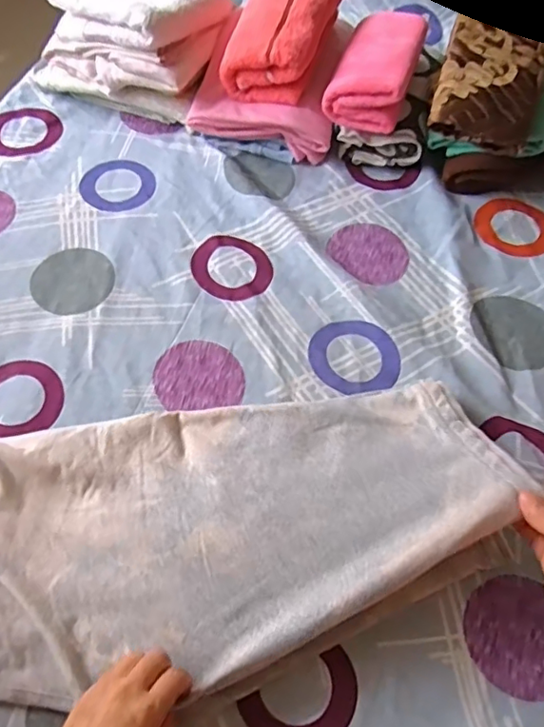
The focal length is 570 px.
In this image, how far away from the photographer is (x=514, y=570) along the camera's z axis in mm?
486

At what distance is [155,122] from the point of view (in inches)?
30.46

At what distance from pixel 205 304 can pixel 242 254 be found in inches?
3.12

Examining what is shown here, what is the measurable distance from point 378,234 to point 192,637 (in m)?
0.475

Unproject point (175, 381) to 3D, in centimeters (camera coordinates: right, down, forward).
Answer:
(-9.8, 1.8, 57.7)

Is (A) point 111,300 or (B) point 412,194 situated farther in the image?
(B) point 412,194

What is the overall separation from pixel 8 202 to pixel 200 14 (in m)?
0.339

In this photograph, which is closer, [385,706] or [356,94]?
[385,706]

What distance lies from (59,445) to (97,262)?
23.7 centimetres

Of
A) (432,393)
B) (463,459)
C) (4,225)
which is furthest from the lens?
(4,225)

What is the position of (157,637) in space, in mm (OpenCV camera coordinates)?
(-91, 216, 445)

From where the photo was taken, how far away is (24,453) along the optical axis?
50.2 centimetres

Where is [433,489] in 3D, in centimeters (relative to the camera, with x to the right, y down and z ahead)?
(13.2, 10.4, 46.5)

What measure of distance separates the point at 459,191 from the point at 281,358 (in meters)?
0.318

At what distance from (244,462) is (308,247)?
0.275m

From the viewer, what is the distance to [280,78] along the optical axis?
2.213 ft

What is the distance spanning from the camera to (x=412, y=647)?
0.462 m

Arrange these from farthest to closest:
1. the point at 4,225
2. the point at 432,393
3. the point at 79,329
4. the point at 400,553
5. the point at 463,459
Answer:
the point at 4,225
the point at 79,329
the point at 432,393
the point at 463,459
the point at 400,553

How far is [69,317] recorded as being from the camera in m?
0.615

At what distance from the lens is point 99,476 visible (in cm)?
50.5

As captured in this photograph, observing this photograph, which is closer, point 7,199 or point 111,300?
point 111,300

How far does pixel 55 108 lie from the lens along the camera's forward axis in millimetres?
786

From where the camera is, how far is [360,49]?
682 millimetres
